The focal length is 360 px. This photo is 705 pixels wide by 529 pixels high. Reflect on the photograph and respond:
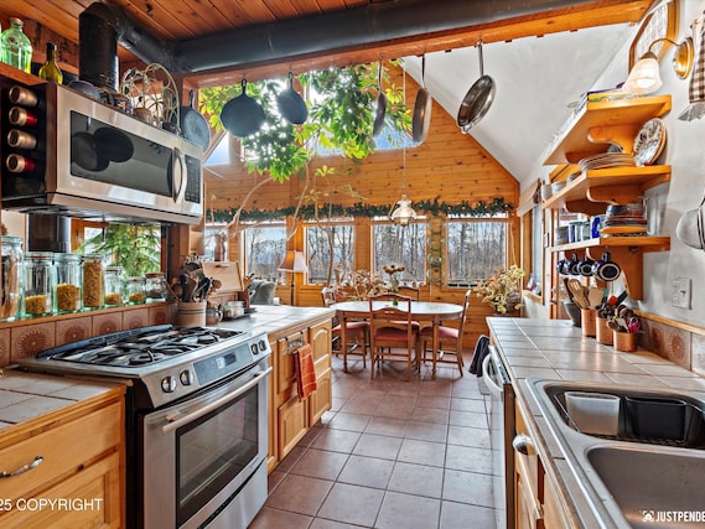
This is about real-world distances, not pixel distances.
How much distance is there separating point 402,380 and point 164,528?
9.07ft

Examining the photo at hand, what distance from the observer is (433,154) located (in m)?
5.39

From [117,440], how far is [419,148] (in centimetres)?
523

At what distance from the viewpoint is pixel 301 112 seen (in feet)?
7.29

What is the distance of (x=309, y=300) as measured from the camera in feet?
19.8

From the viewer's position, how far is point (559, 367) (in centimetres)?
133

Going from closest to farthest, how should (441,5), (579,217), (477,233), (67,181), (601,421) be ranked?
(601,421) → (67,181) → (441,5) → (579,217) → (477,233)

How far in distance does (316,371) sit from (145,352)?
1.35 m

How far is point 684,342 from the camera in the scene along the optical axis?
4.29ft

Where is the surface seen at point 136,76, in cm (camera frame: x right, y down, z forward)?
(-122, -107, 206)

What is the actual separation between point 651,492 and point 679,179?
1224 millimetres

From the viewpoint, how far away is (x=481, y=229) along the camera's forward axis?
17.5 ft

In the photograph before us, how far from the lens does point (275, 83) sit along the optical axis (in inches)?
111

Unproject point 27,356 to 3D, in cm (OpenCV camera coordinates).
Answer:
(-121, 34, 137)

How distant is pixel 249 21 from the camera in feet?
6.22

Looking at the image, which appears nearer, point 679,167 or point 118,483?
point 118,483

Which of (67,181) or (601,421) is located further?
(67,181)

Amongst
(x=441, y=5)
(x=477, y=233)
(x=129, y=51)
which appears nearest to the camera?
(x=441, y=5)

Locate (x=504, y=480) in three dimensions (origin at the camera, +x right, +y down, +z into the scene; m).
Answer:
(0.57, 0.80, 1.31)

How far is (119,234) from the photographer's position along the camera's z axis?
3.08 metres

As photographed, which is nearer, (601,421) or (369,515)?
(601,421)

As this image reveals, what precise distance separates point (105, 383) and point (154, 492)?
1.29ft

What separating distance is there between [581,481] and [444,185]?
16.6 ft
